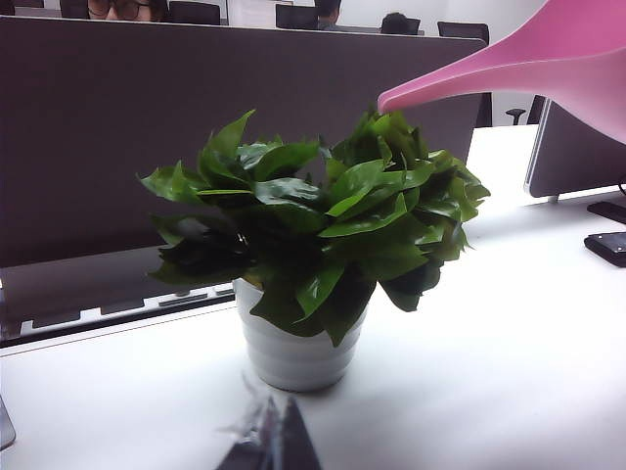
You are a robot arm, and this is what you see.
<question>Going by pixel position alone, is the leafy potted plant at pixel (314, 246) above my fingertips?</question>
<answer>yes</answer>
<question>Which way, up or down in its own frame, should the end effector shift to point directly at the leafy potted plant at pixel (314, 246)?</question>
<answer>down</answer>
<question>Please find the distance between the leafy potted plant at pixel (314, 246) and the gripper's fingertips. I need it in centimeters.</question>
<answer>23.1 cm</answer>
